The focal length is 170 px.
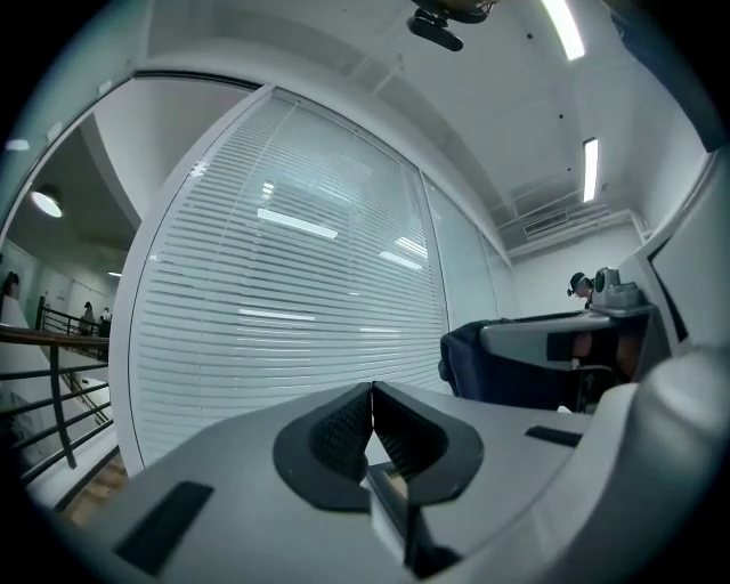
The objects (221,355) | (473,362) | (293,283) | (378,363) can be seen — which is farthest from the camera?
(378,363)

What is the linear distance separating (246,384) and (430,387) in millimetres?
640

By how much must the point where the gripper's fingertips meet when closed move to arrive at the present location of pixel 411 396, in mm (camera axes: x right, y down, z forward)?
(14, -1, -31)

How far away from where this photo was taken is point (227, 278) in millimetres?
330

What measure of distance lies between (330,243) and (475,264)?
1282 mm

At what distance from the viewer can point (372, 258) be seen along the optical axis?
62.7cm

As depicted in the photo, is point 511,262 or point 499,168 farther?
point 511,262

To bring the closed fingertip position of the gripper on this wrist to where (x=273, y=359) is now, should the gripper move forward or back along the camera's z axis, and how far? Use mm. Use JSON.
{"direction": "forward", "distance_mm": 238}

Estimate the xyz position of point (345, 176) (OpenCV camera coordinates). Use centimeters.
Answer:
(-9.7, -51.3, 66.1)

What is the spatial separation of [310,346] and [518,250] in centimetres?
373.8

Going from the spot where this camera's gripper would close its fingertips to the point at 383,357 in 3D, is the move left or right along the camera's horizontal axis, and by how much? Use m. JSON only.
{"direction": "right", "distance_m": 0.046}

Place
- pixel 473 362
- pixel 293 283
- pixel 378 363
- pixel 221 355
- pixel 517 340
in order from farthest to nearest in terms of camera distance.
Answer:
pixel 378 363 > pixel 293 283 > pixel 221 355 > pixel 473 362 > pixel 517 340

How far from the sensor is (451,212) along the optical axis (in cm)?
127.8

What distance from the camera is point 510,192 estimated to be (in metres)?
2.071

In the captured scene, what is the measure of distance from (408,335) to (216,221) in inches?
27.77

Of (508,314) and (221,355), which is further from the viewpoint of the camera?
(508,314)

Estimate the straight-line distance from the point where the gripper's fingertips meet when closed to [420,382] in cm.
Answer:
60.6

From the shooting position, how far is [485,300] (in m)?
1.257

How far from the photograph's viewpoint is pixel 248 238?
1.242 ft

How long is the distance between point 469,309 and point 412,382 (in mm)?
686

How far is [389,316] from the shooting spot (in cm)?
60.1

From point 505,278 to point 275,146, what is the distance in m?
2.844

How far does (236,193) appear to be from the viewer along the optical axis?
1.231ft

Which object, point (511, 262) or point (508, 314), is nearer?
point (508, 314)

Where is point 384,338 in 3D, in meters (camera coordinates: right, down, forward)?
(0.059, 0.149, 0.564)

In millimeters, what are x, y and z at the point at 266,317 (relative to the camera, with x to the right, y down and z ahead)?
(-236, 56, 366)

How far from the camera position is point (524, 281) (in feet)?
7.992
